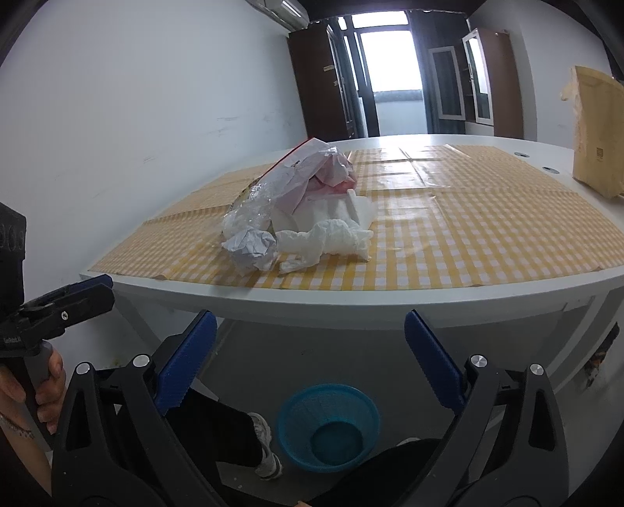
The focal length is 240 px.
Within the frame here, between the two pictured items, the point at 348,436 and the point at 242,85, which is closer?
the point at 348,436

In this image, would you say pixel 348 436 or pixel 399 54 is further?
pixel 399 54

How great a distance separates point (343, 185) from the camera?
0.983ft

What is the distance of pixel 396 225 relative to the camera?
0.31m

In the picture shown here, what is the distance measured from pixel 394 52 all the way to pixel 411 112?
100.3 cm

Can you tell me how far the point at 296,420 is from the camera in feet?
1.91

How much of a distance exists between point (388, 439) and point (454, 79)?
364.2 centimetres

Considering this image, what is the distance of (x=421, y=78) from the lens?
2.41 m

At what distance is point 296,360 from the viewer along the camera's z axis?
0.97m

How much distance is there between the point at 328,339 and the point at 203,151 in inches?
42.22

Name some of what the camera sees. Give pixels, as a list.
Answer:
- blue mesh basket (327,425)

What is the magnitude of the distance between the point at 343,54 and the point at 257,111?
206.0 centimetres

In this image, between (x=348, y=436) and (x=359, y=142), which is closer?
(x=348, y=436)

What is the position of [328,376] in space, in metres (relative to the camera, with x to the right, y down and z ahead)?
(0.073, 0.512, 0.872)

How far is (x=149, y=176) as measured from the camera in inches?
29.13

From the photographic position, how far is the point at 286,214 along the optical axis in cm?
31.2

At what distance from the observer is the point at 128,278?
0.34 m

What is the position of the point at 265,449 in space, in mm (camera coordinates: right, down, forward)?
(-144, 649, 569)
